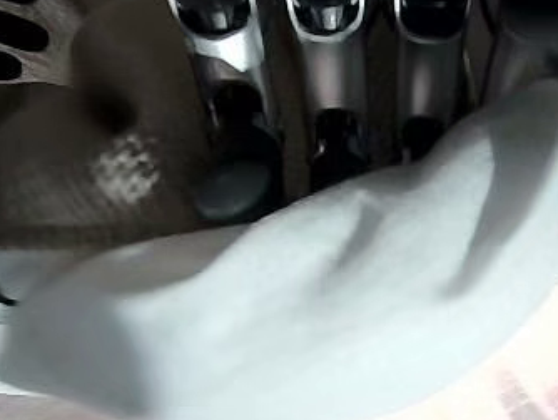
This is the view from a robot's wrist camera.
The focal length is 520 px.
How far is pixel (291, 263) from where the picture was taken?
9.3 cm.

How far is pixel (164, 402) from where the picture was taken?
11.1 cm.

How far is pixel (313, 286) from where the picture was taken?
9.3 cm.

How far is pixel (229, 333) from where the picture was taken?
9.9 cm.

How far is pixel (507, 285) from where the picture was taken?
9.2 cm.

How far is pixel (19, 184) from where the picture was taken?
14.3 cm.

